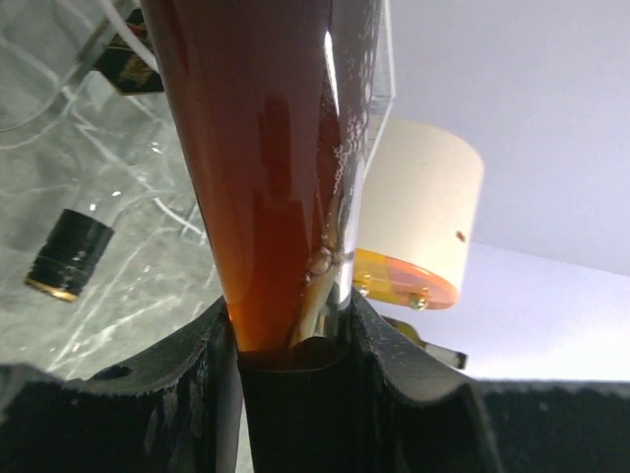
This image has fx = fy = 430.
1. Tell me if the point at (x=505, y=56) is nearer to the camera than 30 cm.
No.
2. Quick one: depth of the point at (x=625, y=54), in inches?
18.5 in.
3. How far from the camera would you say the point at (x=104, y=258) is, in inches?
12.6 in.
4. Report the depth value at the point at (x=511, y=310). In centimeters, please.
98.8 cm.
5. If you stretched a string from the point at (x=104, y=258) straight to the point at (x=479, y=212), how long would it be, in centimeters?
79.1 cm.
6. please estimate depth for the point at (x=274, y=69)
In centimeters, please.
7.4 cm.
